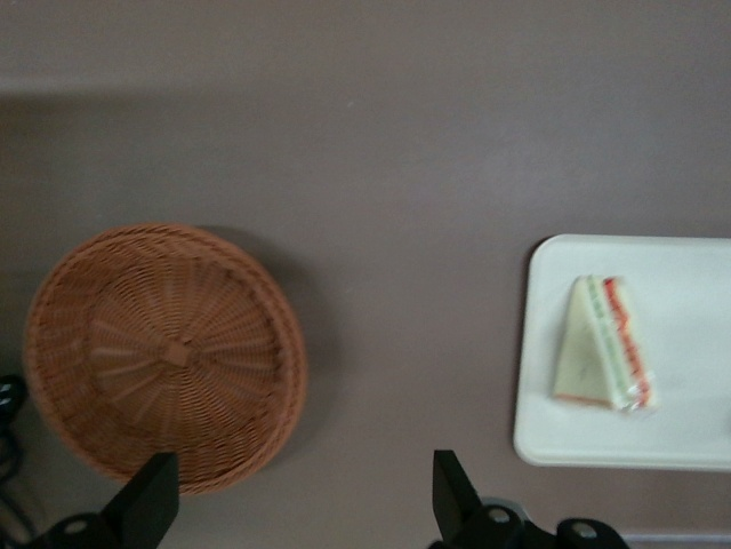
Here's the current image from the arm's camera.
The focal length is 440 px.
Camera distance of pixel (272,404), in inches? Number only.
18.9

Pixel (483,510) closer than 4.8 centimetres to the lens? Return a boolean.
False

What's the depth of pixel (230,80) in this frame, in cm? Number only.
46.8

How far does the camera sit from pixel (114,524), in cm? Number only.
10.4

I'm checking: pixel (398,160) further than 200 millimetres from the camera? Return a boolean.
True

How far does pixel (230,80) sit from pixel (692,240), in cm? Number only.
52.7

